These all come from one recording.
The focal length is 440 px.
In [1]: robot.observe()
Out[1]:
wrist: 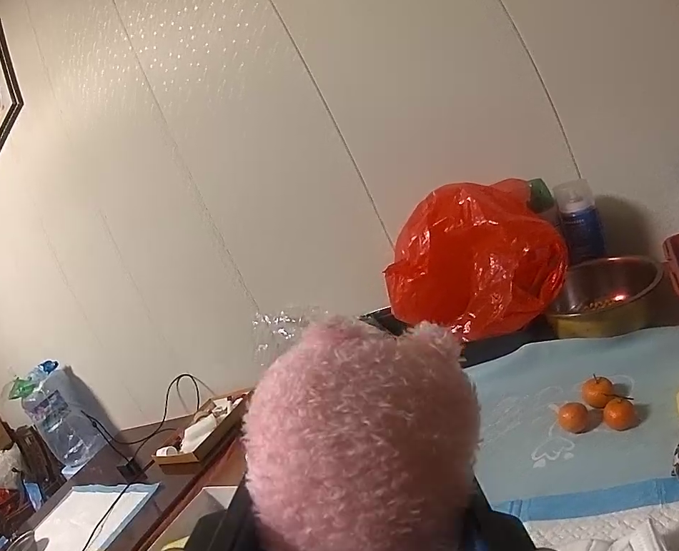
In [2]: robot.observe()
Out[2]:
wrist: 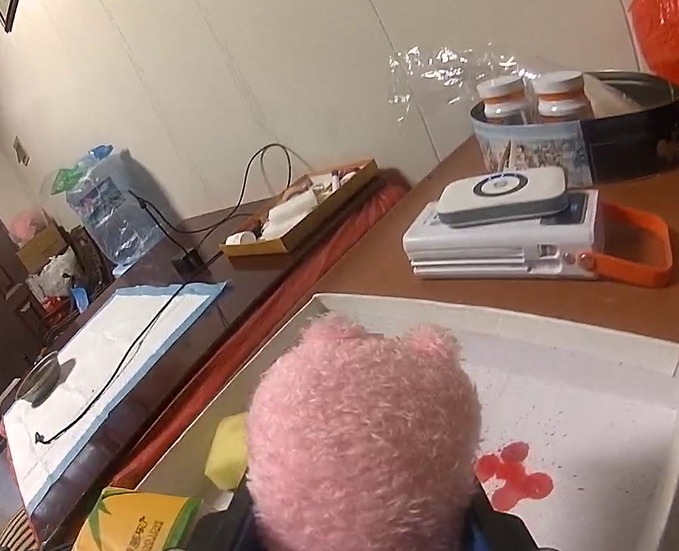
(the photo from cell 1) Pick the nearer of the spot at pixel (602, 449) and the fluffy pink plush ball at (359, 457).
the fluffy pink plush ball at (359, 457)
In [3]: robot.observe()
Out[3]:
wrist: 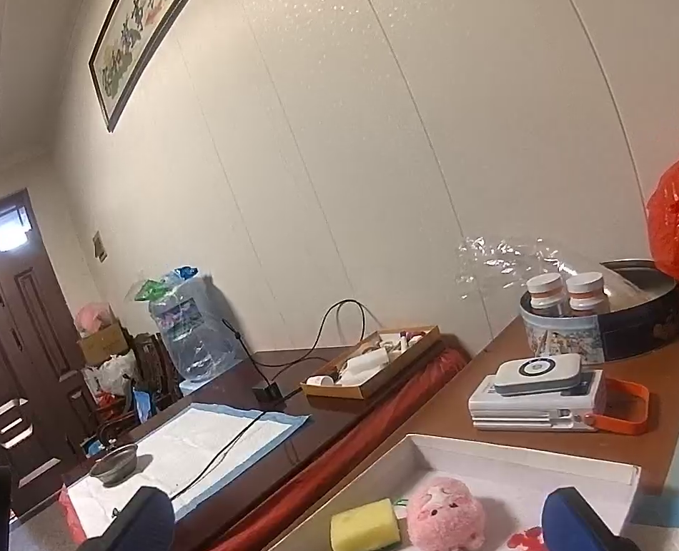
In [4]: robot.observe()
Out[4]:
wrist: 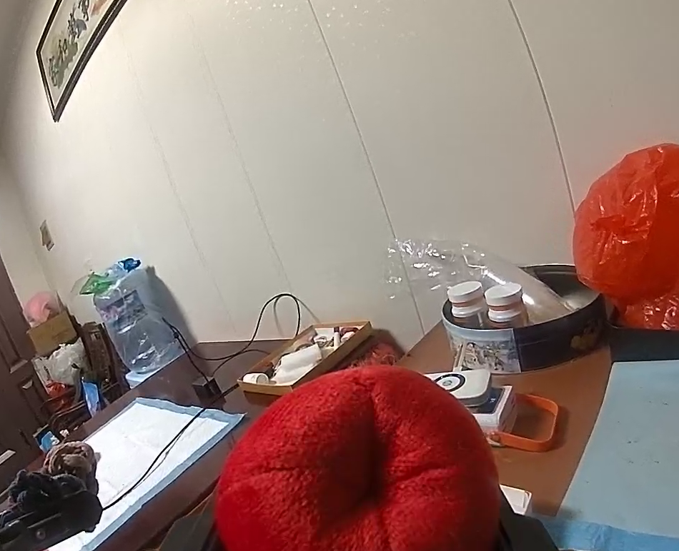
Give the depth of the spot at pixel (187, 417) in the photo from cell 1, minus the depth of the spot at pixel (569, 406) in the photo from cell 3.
35.6 inches
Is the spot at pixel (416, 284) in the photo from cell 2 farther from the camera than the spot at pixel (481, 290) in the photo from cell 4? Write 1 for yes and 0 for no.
0
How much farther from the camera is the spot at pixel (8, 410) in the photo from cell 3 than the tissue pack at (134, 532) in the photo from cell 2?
107.6 inches
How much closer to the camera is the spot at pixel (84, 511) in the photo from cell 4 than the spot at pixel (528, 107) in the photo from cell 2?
9.4 inches
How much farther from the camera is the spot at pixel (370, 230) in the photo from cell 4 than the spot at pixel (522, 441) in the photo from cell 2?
31.0 inches
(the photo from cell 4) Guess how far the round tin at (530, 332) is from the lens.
20.8 inches
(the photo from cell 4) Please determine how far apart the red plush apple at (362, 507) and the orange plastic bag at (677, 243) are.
20.1 inches
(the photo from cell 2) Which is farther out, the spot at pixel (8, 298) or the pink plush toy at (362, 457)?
the spot at pixel (8, 298)
